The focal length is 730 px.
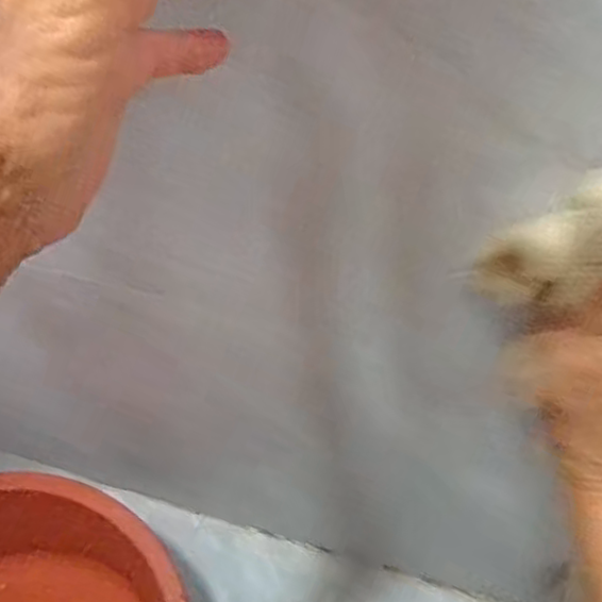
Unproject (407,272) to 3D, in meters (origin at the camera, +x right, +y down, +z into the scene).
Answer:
(0.058, -0.013, 0.404)

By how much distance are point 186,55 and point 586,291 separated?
7.69 inches

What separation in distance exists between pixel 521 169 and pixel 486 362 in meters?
0.137

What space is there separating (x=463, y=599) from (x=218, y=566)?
0.254 m

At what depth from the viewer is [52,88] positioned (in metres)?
0.168

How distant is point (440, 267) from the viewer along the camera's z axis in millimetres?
392

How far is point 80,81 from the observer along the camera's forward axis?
0.170 m

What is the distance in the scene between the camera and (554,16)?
279 millimetres

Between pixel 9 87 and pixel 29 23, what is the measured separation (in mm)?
14

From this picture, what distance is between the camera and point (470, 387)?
0.447 m

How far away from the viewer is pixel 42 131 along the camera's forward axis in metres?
0.171

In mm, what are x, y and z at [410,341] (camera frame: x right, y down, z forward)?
(67, 27, 450)

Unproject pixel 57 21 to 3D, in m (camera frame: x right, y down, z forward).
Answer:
(-0.051, -0.058, 0.163)

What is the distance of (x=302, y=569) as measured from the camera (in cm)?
75.1

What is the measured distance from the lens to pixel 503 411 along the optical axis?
0.447m

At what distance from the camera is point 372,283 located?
42.2 centimetres

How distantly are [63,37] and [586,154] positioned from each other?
0.225 meters
